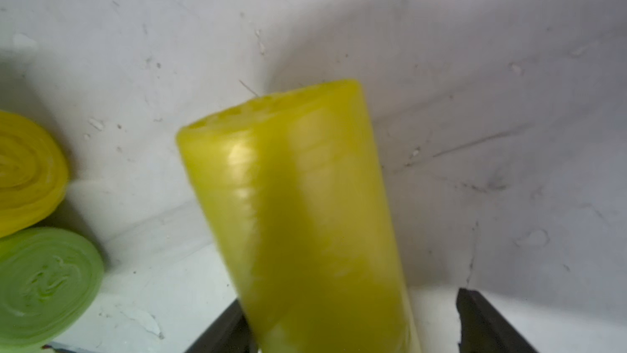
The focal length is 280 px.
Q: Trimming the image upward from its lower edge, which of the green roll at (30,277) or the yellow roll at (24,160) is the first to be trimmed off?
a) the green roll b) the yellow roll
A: a)
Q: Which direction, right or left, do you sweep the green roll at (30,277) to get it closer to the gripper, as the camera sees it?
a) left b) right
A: b)
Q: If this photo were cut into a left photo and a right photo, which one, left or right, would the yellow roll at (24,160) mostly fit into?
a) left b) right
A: a)
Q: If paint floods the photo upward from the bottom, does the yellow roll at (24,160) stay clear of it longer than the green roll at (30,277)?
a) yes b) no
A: a)
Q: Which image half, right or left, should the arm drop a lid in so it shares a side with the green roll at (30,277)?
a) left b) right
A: a)
